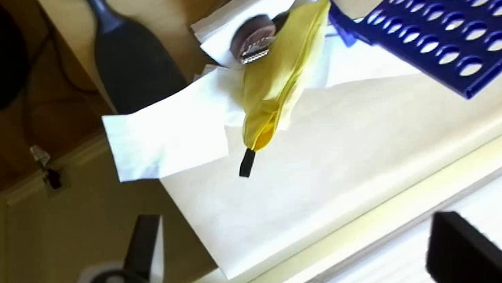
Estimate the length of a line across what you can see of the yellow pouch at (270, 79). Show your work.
Physical span ≈ 8.0 cm
Endpoints: (247, 65), (299, 96)
Span in pixels = √((299 - 247)² + (96 - 65)²) = 61 px
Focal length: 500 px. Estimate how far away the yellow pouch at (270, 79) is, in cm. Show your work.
Distance = focal length · physical span / span in pixels = 500 · 8.0 / 61 = 65.6 cm
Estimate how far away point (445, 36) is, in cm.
54.1
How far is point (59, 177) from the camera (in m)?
1.44
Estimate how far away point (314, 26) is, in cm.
62.3
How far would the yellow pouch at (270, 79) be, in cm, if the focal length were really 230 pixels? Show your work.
Distance = focal length · physical span / span in pixels = 230 · 8.0 / 61 = 30.2 cm
